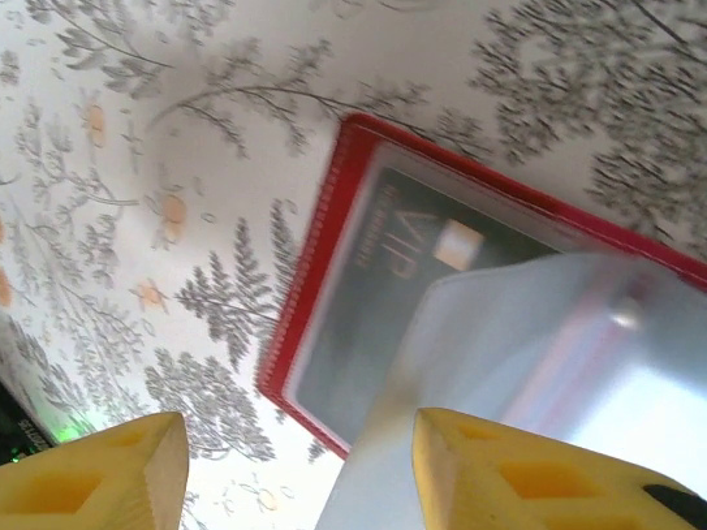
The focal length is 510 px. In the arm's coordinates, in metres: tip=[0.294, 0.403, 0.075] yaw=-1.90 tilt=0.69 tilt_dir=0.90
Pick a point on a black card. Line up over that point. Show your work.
Black card: at (418, 236)
Going straight down, the gripper lands at: (425, 333)
Gap right in the image ≈ -0.003 m
Gap up in the image ≈ 0.027 m
Image right, in the arm's axes = (cos(yaw), sin(yaw)) = (cos(-1.90), sin(-1.90)) = (-0.323, -0.946)
Image up, in the arm's axes = (-sin(yaw), cos(yaw)) = (0.946, -0.323)
Move = gap right × image right + gap up × image up = -0.003 × (-0.323, -0.946) + 0.027 × (0.946, -0.323) = (0.027, -0.006) m
New position = tip + move = (0.294, 0.403) + (0.027, -0.006) = (0.321, 0.397) m
Distance to move = √(0.027² + (-0.006)²) = 0.028 m
Lined up before moving (within 0.02 m)? 0.028 ≥ 0.02, so no
